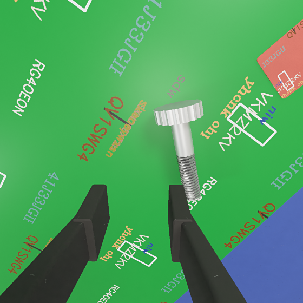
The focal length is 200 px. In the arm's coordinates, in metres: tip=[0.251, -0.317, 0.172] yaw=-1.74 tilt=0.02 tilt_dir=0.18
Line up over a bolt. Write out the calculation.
Bolt: at (183, 140)
Going straight down, the gripper lands at: (147, 142)
Error right in the image ≈ 0.039 m
Error up in the image ≈ 0.012 m
Image right, in the arm's axes = (cos(yaw), sin(yaw)) = (cos(-1.74), sin(-1.74)) = (-0.168, -0.986)
Image up, in the arm's axes = (-sin(yaw), cos(yaw)) = (0.986, -0.168)
Move = error right × image right + error up × image up = 0.039 × (-0.168, -0.986) + 0.012 × (0.986, -0.168) = (0.005, -0.040) m
Goal = tip + move = (0.251, -0.317) + (0.005, -0.040) = (0.256, -0.357) m
Distance to move = √(0.005² + (-0.040)²) = 0.040 m
Lined up already (within 0.02 m)? 0.040 ≥ 0.02, so no
